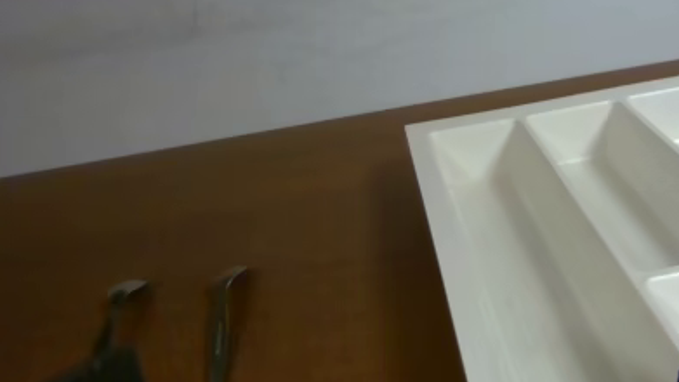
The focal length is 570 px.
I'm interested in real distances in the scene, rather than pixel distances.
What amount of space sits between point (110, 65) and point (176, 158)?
0.110 meters

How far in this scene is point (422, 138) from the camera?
0.434 meters

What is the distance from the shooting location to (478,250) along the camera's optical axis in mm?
378

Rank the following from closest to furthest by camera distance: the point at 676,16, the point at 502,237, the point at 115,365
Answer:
the point at 115,365, the point at 502,237, the point at 676,16

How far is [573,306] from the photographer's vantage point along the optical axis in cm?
31.6

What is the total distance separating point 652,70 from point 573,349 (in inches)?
16.17

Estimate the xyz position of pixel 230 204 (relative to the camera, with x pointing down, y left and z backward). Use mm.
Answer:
(11, 91, -500)

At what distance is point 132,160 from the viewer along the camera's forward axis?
24.53 inches

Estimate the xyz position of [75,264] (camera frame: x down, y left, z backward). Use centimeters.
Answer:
(5.7, 20.3, -47.1)

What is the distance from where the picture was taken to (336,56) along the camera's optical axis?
0.580 m

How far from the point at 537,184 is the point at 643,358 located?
0.162 m

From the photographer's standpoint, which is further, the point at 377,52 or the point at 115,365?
the point at 377,52

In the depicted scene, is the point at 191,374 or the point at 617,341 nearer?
the point at 617,341

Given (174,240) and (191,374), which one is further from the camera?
(174,240)

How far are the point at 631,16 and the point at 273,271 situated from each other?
1.492 feet

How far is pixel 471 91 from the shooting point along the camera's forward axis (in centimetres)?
59.8

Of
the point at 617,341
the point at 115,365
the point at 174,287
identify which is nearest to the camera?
the point at 115,365

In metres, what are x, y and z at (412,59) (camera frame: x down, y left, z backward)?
(-0.137, -0.077, -0.581)

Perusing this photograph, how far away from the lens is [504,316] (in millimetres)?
323

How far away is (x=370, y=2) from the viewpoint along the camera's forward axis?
554 mm

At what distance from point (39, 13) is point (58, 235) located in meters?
0.214

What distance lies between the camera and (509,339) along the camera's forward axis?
309 mm

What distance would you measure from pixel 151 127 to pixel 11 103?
0.133 metres
